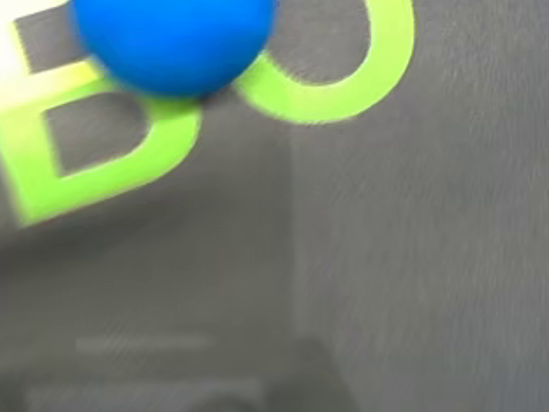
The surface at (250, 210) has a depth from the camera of 20 cm.
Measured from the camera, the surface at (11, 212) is 18 cm away.
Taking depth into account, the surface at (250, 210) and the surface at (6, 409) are 9 cm apart.
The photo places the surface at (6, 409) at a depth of 18 cm.
